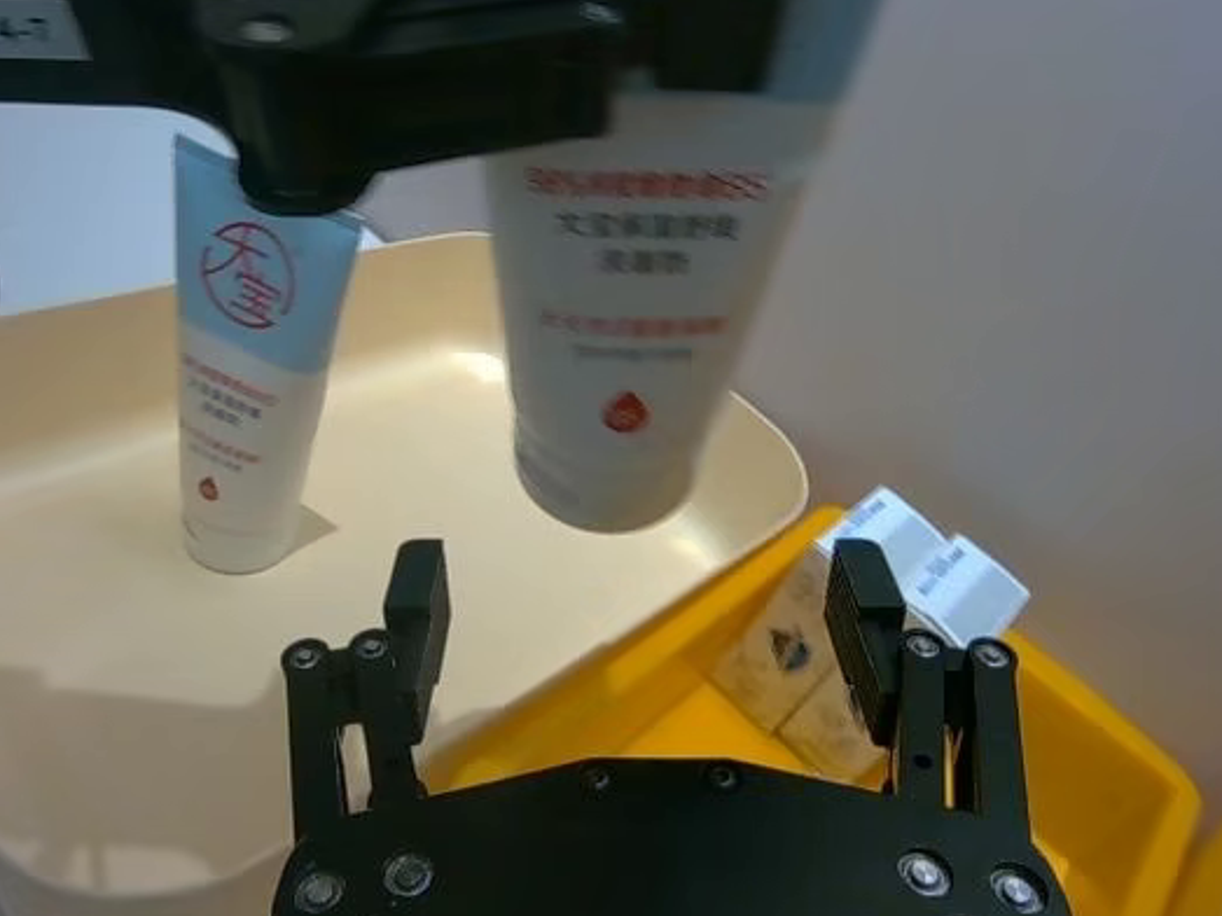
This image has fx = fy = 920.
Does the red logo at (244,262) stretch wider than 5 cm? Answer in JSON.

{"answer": false}

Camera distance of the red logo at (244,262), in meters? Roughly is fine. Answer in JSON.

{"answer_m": 0.32}

